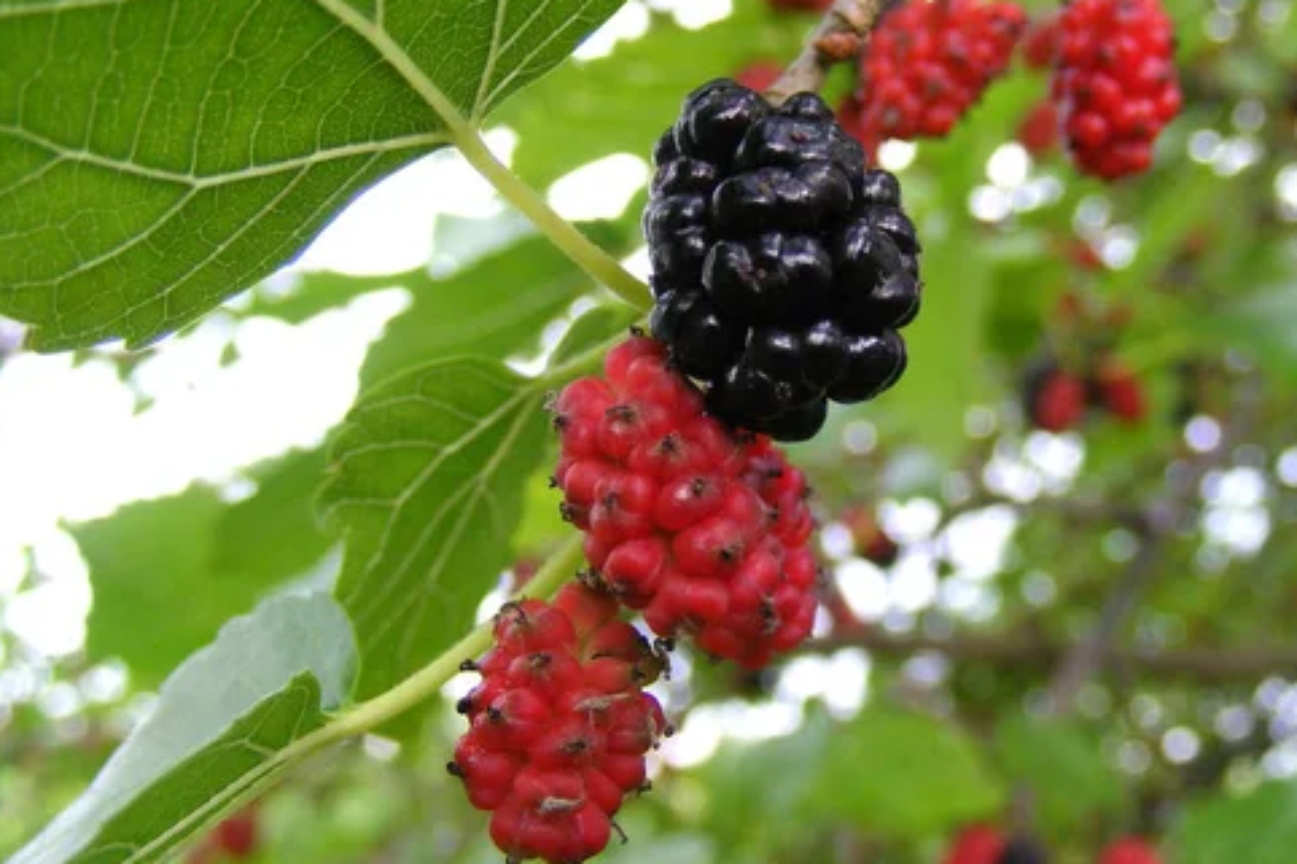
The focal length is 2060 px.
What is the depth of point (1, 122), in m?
0.104
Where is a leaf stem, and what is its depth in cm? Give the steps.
Pixel: (550, 219)
Endpoints: (450, 127), (647, 310)
Apparent span = √((647 − 450)² + (310 − 127)²) = 269 px
Actual span ≈ 1.6 cm
Depth = focal length × actual span ÷ apparent span = 2060 × 1.6 ÷ 269 = 12.3 cm
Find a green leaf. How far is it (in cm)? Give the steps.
Pixel: (429, 504)
Endpoints: (372, 693), (474, 359)
Apparent span = √((474 − 372)² + (693 − 359)²) = 349 px
Actual span ≈ 2.3 cm
Depth = focal length × actual span ÷ apparent span = 2060 × 2.3 ÷ 349 = 13.6 cm
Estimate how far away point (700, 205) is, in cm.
11.9
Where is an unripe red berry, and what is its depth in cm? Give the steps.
Pixel: (687, 512)
Endpoints: (598, 380), (787, 650)
Apparent span = √((787 − 598)² + (650 − 380)²) = 330 px
Actual span ≈ 1.8 cm
Depth = focal length × actual span ÷ apparent span = 2060 × 1.8 ÷ 330 = 11.2 cm
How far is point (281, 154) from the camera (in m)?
0.114
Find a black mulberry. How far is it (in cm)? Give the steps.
Pixel: (776, 259)
Endpoints: (727, 82), (822, 426)
Apparent span = √((822 − 727)² + (426 − 82)²) = 357 px
Actual span ≈ 2.0 cm
Depth = focal length × actual span ÷ apparent span = 2060 × 2.0 ÷ 357 = 11.5 cm
